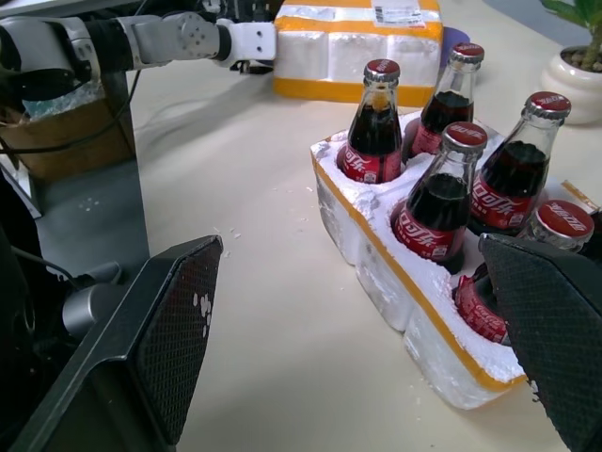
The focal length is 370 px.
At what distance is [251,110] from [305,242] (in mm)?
273

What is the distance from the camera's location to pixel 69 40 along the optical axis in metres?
0.376

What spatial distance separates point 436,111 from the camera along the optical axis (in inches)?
13.23

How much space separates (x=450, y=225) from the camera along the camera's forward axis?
26.2 cm

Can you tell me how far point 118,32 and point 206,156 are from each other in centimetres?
17.4

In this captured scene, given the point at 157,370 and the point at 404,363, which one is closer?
the point at 157,370

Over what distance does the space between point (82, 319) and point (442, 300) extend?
1.411ft

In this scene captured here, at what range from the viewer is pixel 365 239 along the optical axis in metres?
0.306

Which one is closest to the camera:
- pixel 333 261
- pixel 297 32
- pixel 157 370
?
pixel 157 370

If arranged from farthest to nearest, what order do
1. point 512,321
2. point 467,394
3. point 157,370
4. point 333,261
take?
point 333,261 → point 467,394 → point 512,321 → point 157,370

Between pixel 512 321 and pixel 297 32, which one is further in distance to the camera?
pixel 297 32

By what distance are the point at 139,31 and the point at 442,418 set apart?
1.653ft

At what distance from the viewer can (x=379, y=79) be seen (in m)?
0.283

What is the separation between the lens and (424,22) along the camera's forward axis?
0.510m

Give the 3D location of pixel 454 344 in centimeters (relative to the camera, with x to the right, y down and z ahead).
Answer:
(9.8, 7.3, 22.9)

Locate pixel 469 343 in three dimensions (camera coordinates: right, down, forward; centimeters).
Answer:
(10.5, 7.1, 22.4)

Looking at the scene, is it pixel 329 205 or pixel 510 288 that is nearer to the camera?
pixel 510 288

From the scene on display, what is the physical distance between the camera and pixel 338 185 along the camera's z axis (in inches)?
12.60

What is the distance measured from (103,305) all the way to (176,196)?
0.579 ft

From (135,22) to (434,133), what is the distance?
0.364 m

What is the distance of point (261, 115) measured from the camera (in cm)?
56.7

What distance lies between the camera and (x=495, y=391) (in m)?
0.217

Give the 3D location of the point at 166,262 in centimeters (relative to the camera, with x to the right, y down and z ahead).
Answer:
(-2.6, 0.7, 7.5)
